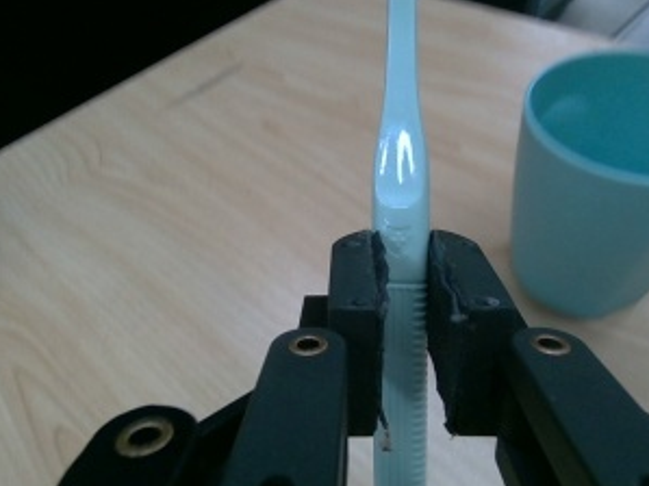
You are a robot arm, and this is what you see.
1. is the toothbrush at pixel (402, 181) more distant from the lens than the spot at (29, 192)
no
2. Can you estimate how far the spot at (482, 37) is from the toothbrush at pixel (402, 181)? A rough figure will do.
Estimated: 38 centimeters.
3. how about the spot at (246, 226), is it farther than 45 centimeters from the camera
no
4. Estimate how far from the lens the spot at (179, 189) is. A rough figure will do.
The spot at (179, 189) sits about 34 centimeters away.
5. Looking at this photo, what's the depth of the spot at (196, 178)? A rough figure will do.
Its depth is about 34 centimeters.
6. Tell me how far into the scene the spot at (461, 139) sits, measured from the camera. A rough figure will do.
Somewhere near 32 centimeters.
